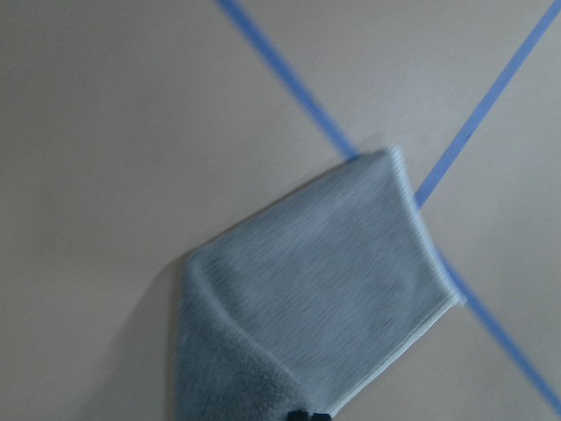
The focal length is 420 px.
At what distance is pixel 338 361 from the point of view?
25.6cm

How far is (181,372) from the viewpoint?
0.219 metres

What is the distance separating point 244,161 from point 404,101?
0.425 ft

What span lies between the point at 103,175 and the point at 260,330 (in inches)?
4.72

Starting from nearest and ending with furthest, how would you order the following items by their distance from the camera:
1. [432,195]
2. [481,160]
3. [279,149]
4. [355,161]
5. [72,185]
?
[72,185], [279,149], [355,161], [432,195], [481,160]

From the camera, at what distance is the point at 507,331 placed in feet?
1.044

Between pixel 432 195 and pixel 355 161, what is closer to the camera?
pixel 355 161

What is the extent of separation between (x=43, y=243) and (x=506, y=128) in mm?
335

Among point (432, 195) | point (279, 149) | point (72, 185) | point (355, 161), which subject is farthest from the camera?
point (432, 195)

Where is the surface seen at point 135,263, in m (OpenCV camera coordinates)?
(-0.076, 0.028, 0.216)

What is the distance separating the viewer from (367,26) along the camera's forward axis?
0.939 feet

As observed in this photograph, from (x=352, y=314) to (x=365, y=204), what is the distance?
7.1cm

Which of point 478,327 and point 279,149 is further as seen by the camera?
point 478,327

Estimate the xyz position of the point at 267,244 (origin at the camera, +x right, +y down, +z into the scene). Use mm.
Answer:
(-8, 20, 240)

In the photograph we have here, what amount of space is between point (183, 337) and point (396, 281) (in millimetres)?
142

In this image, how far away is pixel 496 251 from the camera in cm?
31.9

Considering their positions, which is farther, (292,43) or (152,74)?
(292,43)

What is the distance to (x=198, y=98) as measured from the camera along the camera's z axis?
9.26 inches

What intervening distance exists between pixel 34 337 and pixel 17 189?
7.1 cm

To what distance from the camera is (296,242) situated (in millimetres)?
247

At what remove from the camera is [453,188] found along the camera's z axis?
1.004 ft

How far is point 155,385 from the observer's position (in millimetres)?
216

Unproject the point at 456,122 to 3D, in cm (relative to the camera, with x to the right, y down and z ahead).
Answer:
(13.2, -6.6, 31.2)
